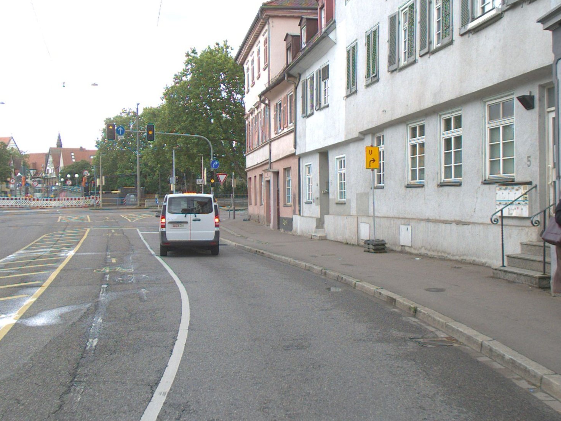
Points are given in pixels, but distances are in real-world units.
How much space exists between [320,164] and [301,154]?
2.37m

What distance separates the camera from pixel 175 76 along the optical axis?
66.9m

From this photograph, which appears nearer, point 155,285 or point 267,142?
point 155,285

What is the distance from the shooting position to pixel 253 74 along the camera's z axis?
40.3 m

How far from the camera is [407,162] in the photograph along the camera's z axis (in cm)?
1747

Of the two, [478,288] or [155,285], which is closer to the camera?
[478,288]

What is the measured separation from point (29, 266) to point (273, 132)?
62.9ft

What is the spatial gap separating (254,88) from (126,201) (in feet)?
115

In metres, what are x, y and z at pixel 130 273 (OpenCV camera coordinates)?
(-3.48, 1.40, 14.41)

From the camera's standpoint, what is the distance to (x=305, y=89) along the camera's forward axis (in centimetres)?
2705

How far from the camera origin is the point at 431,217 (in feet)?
52.5

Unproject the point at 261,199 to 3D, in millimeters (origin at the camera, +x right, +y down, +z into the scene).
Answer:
(-1206, -651, 38727)

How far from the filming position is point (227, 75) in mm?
66355

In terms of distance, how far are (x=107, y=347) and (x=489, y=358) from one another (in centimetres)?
410

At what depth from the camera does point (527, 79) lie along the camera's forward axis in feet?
38.8

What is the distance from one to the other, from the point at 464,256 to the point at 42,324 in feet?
31.1

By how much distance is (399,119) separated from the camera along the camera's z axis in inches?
683

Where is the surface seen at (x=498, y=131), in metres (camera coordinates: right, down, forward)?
(4.60, -1.60, 13.18)

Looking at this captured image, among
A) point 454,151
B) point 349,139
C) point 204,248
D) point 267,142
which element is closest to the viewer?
point 454,151

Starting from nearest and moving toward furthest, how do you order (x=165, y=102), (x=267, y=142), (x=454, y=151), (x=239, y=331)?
1. (x=239, y=331)
2. (x=454, y=151)
3. (x=267, y=142)
4. (x=165, y=102)

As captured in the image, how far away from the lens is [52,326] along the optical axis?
8.08 meters

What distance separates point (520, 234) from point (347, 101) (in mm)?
10954

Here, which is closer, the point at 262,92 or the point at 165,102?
the point at 262,92
